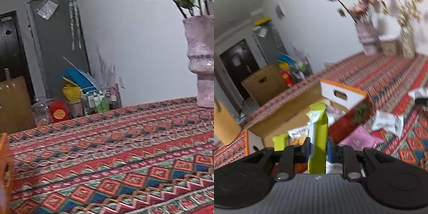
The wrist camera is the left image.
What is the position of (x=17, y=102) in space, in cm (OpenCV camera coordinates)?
(-42.6, -3.1, 128.9)

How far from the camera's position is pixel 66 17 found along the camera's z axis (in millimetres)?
3098

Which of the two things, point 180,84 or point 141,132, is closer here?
point 141,132

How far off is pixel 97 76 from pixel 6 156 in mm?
2548

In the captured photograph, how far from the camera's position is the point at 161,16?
1188 millimetres

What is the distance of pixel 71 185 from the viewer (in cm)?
36.4

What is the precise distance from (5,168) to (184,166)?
0.25 meters

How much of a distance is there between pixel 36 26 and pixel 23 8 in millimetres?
1927

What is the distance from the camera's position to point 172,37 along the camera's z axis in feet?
3.77

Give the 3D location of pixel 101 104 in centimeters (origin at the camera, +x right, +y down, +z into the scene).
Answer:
(-4.1, -1.7, 209.6)

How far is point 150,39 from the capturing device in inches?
54.35

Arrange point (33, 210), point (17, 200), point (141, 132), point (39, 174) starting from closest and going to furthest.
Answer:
point (33, 210), point (17, 200), point (39, 174), point (141, 132)

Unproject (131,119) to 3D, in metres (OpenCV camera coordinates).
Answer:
(0.060, 0.030, 0.671)

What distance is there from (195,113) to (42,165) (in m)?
0.39

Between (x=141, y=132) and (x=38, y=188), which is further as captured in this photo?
(x=141, y=132)

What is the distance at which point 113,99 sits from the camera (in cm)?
220.2

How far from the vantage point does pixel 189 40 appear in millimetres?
690

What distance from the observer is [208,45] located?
64.2 centimetres

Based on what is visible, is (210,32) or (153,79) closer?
(210,32)

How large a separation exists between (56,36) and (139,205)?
3.04m

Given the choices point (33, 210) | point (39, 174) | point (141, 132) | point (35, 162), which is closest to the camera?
point (33, 210)

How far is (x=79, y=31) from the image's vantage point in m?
3.16

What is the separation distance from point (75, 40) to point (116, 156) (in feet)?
9.44
